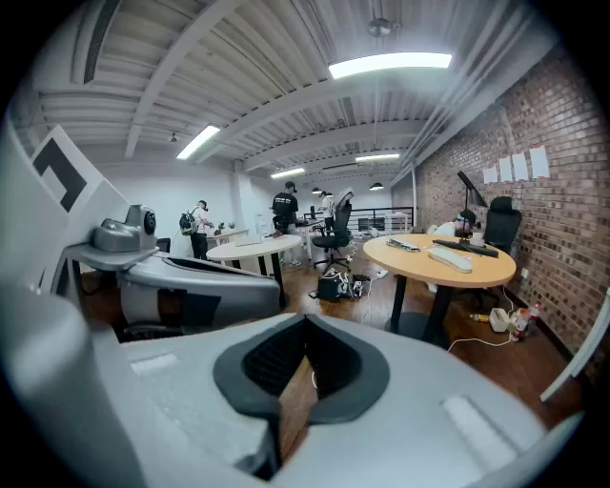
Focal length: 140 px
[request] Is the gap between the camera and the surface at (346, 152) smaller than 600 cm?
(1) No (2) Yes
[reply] 2
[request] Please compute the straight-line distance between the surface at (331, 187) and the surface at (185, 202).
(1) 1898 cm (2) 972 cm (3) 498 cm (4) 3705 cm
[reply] 3
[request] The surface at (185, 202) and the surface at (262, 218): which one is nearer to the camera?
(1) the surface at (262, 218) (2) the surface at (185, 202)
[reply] 2
